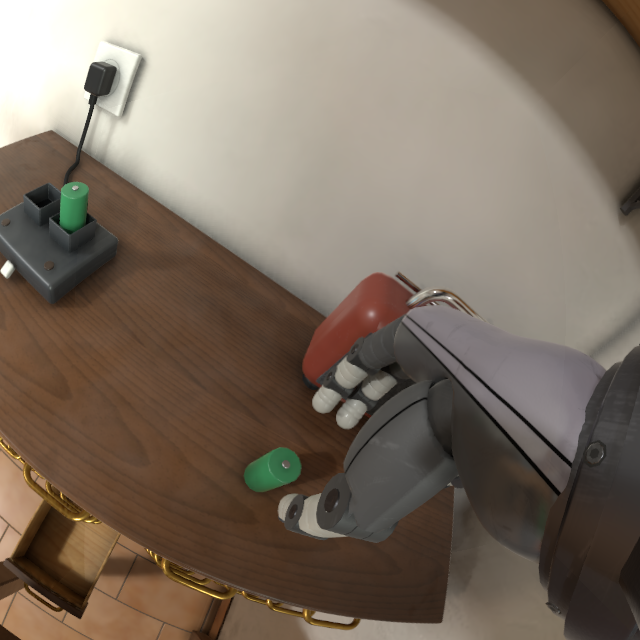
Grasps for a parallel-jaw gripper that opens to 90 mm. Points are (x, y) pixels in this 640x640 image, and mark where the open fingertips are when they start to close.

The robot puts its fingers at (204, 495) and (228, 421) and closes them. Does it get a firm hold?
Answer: No

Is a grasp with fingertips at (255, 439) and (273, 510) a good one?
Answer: Yes

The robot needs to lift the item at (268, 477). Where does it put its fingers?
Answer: [[252, 445], [281, 501]]

